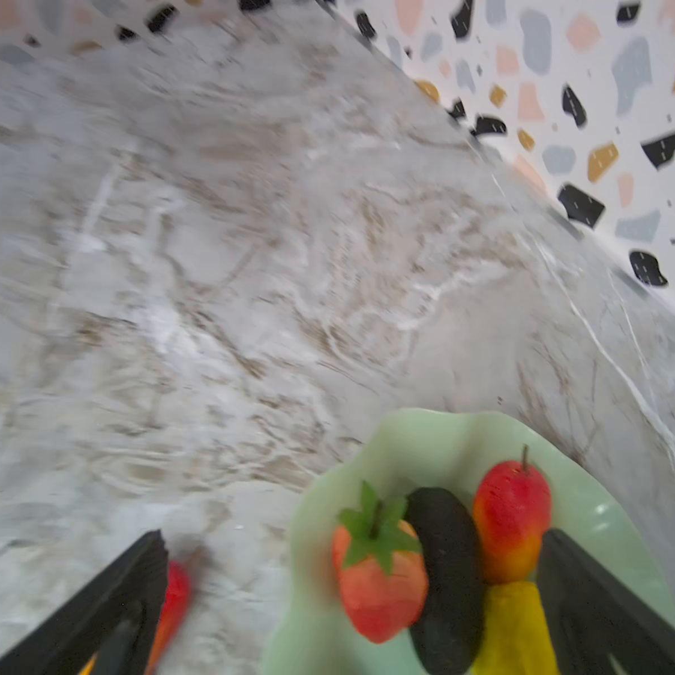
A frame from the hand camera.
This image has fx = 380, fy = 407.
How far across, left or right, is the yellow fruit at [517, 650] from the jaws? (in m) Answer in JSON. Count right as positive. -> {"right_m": 0.084}
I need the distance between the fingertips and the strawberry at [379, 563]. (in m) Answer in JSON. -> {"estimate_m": 0.109}
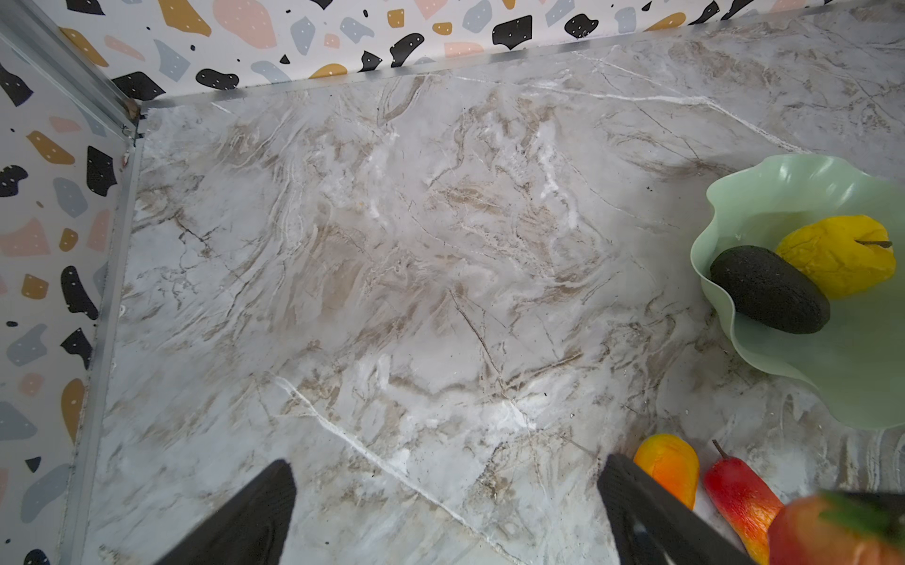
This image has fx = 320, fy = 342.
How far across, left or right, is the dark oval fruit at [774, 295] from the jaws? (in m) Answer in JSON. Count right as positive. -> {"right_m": 0.281}
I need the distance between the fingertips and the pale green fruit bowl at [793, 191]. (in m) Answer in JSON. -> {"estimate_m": 0.416}
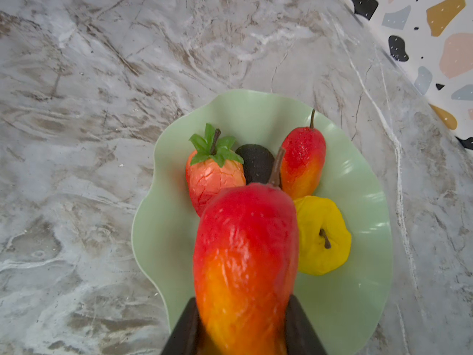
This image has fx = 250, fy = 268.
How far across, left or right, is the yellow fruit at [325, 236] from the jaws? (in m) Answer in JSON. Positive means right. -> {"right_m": 0.071}
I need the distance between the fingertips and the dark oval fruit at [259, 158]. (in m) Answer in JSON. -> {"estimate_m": 0.151}
